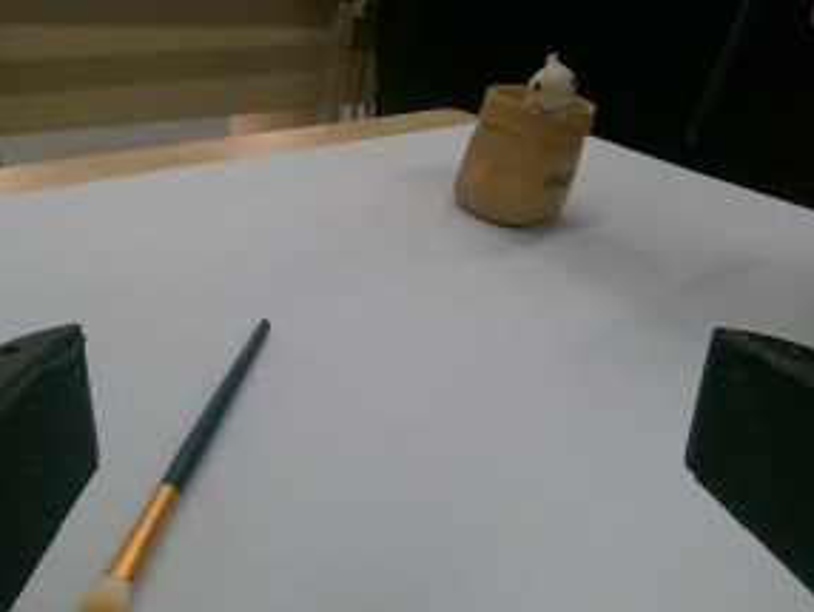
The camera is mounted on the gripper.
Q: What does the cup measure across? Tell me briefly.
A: Just about 7.1 centimetres.
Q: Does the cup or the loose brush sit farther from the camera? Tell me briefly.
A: The cup is further away.
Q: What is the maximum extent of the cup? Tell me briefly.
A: Somewhere around 10.3 centimetres.
